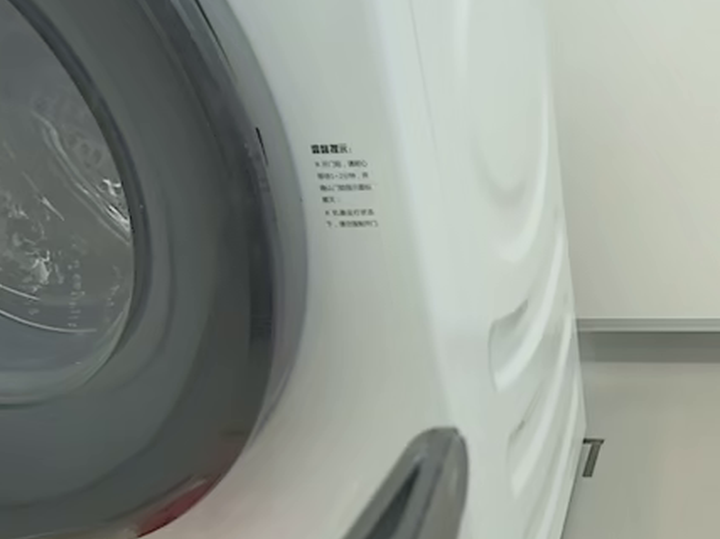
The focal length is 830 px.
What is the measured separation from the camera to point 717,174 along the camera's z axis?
37.00 inches

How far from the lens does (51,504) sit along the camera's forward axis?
0.565 m

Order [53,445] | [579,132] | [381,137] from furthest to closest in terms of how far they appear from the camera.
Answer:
[579,132], [53,445], [381,137]

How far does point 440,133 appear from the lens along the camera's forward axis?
0.503 meters

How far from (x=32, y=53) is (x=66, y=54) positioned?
0.154ft

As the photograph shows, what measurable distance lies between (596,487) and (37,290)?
1.842 feet

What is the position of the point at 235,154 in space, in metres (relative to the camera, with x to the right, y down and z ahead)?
(-0.055, -0.052, 0.439)

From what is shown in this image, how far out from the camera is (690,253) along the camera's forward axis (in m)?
0.983

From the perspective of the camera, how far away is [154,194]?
47.3cm

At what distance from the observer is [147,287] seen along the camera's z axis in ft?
1.661

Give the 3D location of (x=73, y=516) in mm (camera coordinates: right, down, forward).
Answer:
(-175, 154, 554)

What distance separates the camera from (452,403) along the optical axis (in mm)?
491

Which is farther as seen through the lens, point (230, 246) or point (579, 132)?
point (579, 132)

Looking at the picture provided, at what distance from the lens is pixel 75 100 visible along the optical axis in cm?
50.8

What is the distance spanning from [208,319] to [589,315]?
0.697 meters

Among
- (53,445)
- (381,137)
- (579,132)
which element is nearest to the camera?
(381,137)

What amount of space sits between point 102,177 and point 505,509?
324mm

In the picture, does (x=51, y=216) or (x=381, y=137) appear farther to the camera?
(x=51, y=216)

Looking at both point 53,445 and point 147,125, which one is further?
point 53,445

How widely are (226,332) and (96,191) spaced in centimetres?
12.5

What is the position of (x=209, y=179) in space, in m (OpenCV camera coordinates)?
(-0.068, -0.040, 0.445)

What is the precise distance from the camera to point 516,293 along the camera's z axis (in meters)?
0.655

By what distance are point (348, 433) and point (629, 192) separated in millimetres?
605
